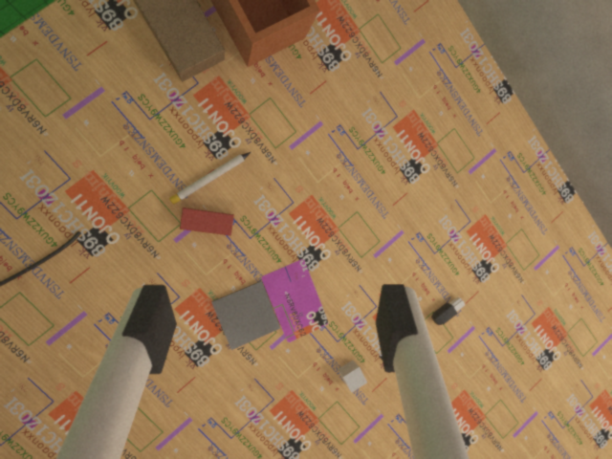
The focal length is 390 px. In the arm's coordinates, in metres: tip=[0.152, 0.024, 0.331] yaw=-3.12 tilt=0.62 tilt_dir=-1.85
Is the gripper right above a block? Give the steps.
Block: at (207, 221)
Spot straight below the gripper: (238, 240)
Error right in the picture: about -0.034 m
Error up in the picture: about 0.023 m
Picture right, in the arm's axes = (cos(yaw), sin(yaw)) = (cos(-3.12), sin(-3.12)) = (-1.000, -0.022)
Picture up, in the arm's axes = (-sin(yaw), cos(yaw)) = (0.022, -1.000)
Move = error right * picture right + error up * picture up = -0.034 * (-1.000, -0.022) + 0.023 * (0.022, -1.000) = (0.035, -0.022) m
Goal = tip + move = (0.152, 0.024) + (0.035, -0.022) = (0.187, 0.002) m
Distance to move = sqrt(0.035^2 + (-0.022)^2) = 0.041 m
Lined up (within 0.02 m)? 0.041 >= 0.02, so no
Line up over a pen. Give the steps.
Pen: at (208, 178)
Spot straight below the gripper: (238, 240)
Error right in the picture: about -0.032 m
Error up in the picture: about 0.069 m
Picture right, in the arm's axes = (cos(yaw), sin(yaw)) = (cos(-3.12), sin(-3.12)) = (-1.000, -0.022)
Picture up, in the arm's axes = (-sin(yaw), cos(yaw)) = (0.022, -1.000)
Move = error right * picture right + error up * picture up = -0.032 * (-1.000, -0.022) + 0.069 * (0.022, -1.000) = (0.034, -0.068) m
Goal = tip + move = (0.152, 0.024) + (0.034, -0.068) = (0.186, -0.044) m
Distance to move = sqrt(0.034^2 + (-0.068)^2) = 0.076 m
Lined up already (within 0.02 m)? 0.076 >= 0.02, so no
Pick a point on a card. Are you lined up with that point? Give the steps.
Card: at (295, 300)
Spot straight below the gripper: (238, 240)
Error right in the picture: about 0.064 m
Error up in the picture: about -0.072 m
Picture right, in the arm's axes = (cos(yaw), sin(yaw)) = (cos(-3.12), sin(-3.12)) = (-1.000, -0.022)
Picture up, in the arm's axes = (-sin(yaw), cos(yaw)) = (0.022, -1.000)
Move = error right * picture right + error up * picture up = 0.064 * (-1.000, -0.022) + (-0.072) * (0.022, -1.000) = (-0.066, 0.071) m
Goal = tip + move = (0.152, 0.024) + (-0.066, 0.071) = (0.086, 0.095) m
Distance to move = sqrt((-0.066)^2 + 0.071^2) = 0.097 m
Lined up (within 0.02 m)? 0.097 >= 0.02, so no
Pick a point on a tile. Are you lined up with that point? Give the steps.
Tile: at (246, 315)
Spot straight below the gripper: (238, 240)
Error right in the picture: about 0.008 m
Error up in the picture: about -0.084 m
Picture right, in the arm's axes = (cos(yaw), sin(yaw)) = (cos(-3.12), sin(-3.12)) = (-1.000, -0.022)
Picture up, in the arm's axes = (-sin(yaw), cos(yaw)) = (0.022, -1.000)
Move = error right * picture right + error up * picture up = 0.008 * (-1.000, -0.022) + (-0.084) * (0.022, -1.000) = (-0.010, 0.084) m
Goal = tip + move = (0.152, 0.024) + (-0.010, 0.084) = (0.142, 0.108) m
Distance to move = sqrt((-0.010)^2 + 0.084^2) = 0.085 m
Lined up (within 0.02 m)? 0.085 >= 0.02, so no
